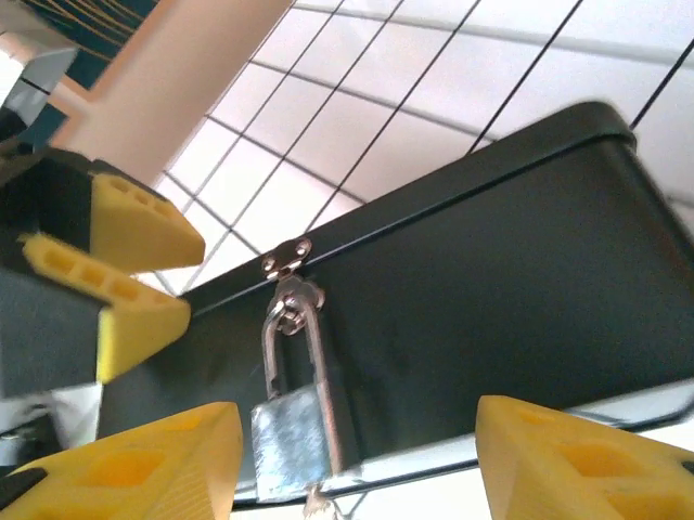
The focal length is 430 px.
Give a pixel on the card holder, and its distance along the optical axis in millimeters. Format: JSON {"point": null, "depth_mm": null}
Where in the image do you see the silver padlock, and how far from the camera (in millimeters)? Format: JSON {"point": [291, 439], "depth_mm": 123}
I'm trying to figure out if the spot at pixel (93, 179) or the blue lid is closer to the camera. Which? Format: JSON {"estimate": null}
